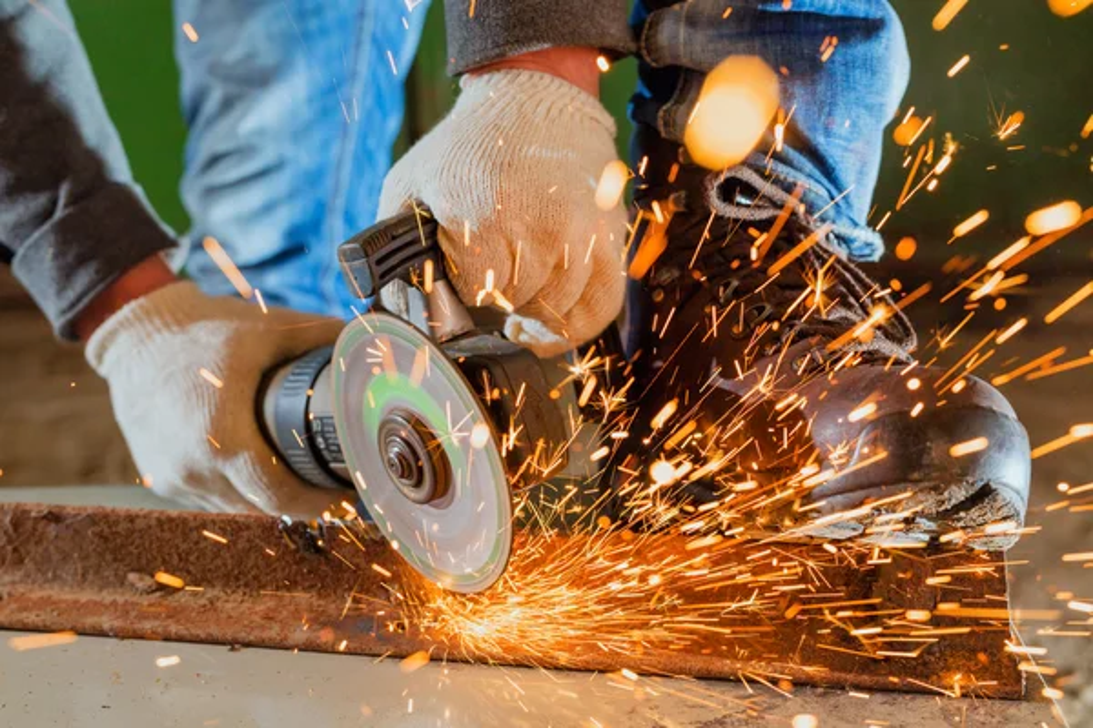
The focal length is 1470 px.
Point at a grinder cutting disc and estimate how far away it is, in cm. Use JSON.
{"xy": [423, 452], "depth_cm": 59.8}
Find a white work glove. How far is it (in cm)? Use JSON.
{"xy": [521, 206], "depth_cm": 63.4}
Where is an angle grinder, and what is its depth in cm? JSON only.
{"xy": [432, 410], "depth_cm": 59.1}
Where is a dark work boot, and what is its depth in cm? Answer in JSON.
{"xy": [800, 390], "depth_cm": 66.8}
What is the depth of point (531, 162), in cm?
63.9
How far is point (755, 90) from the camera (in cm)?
74.5
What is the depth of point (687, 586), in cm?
67.7
